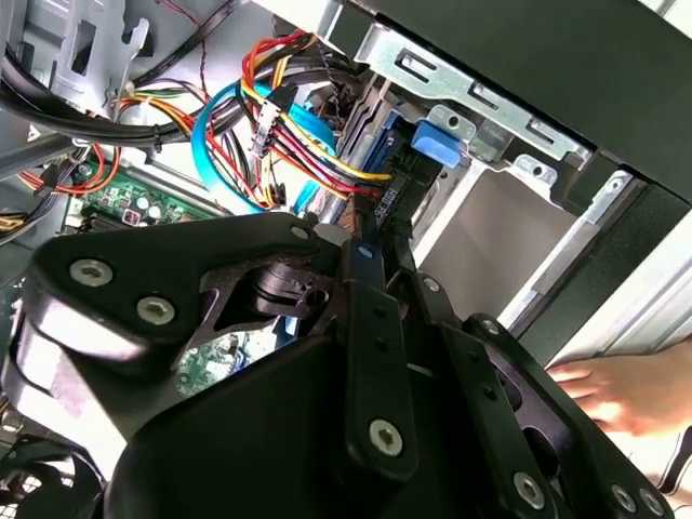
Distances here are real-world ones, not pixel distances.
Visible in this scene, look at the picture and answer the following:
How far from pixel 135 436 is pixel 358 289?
2.12 inches

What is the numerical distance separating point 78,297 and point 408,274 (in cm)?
8.8

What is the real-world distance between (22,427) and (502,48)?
0.428 meters

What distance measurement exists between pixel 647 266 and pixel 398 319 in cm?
35.3

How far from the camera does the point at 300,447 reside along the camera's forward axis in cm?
6.6

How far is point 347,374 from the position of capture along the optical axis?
2.93 inches

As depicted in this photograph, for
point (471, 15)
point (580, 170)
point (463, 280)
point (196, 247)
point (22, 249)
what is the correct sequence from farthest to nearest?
point (22, 249) → point (463, 280) → point (580, 170) → point (471, 15) → point (196, 247)

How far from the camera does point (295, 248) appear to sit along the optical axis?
106 millimetres

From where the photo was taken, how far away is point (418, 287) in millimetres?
123

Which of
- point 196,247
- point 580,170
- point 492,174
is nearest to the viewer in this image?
point 196,247

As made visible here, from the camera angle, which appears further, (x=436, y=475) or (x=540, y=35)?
(x=540, y=35)

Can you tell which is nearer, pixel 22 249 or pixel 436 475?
pixel 436 475

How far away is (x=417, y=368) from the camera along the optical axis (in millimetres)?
97

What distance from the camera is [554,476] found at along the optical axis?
0.089 meters

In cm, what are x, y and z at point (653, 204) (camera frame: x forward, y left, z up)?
(14.1, -10.3, 1.7)

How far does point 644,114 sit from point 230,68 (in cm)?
23.5

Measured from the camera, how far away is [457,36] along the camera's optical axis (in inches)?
4.67

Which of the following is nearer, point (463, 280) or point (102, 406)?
point (102, 406)

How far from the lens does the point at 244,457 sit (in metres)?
0.061

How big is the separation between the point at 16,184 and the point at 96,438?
321 millimetres

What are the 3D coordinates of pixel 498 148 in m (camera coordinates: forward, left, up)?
(0.156, -0.056, 0.040)

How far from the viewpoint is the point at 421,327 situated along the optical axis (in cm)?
10.9

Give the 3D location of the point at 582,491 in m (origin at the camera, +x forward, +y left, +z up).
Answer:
(0.082, -0.046, -0.045)
